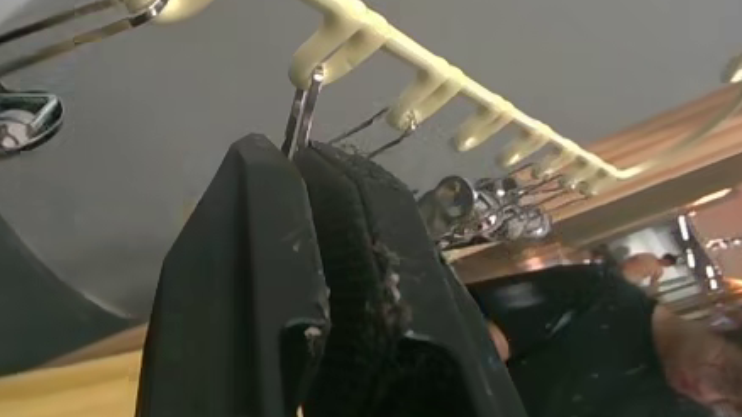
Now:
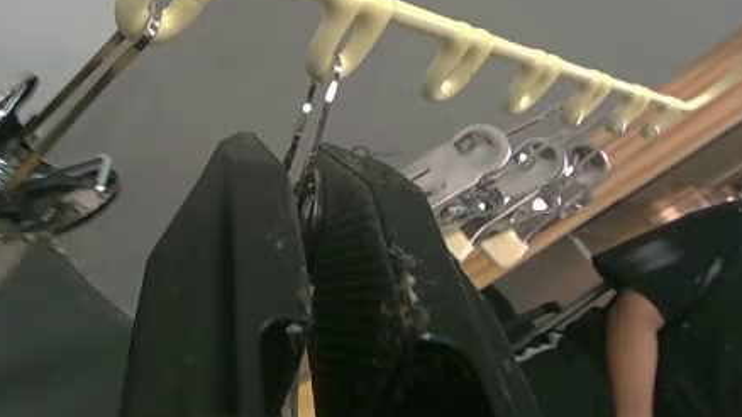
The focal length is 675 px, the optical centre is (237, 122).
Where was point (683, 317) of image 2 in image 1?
[524, 355]
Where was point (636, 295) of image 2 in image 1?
[494, 327]
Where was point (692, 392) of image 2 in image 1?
out of view
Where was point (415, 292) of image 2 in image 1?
on the gripper
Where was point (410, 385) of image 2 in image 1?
on the gripper
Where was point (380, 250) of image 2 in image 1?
on the gripper
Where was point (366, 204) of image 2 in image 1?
on the gripper
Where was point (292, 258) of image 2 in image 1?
on the gripper
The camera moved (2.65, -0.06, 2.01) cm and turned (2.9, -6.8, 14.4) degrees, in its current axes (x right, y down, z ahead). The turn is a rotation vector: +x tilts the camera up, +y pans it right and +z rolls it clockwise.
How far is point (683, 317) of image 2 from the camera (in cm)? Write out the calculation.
Match in image 1: (524, 355)
Lens distortion: too large to triangulate
Depth by eye ~ 89.4 cm
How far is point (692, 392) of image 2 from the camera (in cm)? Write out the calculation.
Match in image 1: out of view, so can't triangulate
Depth by eye ~ 87.1 cm
